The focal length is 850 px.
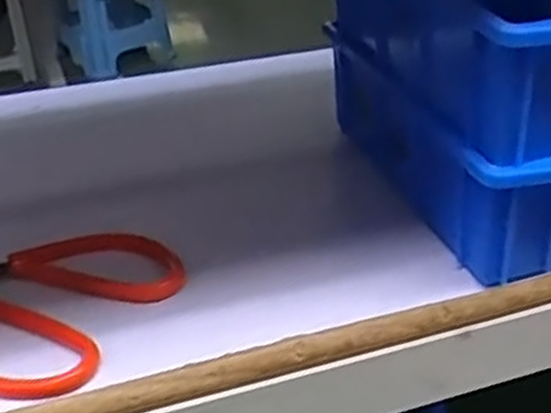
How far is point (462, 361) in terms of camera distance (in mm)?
574

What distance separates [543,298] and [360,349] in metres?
0.089

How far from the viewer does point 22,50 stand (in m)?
2.591

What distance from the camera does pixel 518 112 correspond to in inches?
12.63

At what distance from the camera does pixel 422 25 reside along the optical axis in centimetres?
37.6

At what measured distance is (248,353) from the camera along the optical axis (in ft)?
1.122

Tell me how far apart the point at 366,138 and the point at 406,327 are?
0.138 m

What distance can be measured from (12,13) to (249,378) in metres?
2.444

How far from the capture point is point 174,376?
1.102 feet

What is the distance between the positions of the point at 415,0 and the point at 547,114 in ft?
0.288

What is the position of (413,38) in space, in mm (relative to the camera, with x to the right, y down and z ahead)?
(63, -77, 385)

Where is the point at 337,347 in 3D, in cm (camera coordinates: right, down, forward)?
(2.6, 5.9, 35.2)

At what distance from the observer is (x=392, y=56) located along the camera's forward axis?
41.2cm

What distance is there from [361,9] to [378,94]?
44 millimetres

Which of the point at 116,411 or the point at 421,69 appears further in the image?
the point at 421,69

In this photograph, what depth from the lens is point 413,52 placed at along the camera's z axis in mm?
387

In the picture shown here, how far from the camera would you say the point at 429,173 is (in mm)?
393

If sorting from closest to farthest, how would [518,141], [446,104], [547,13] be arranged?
[518,141]
[446,104]
[547,13]

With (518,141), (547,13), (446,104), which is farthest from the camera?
(547,13)

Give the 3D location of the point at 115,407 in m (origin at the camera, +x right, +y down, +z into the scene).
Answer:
(-0.060, 0.077, 0.332)

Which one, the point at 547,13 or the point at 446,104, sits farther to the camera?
the point at 547,13

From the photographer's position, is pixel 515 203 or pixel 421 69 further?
pixel 421 69
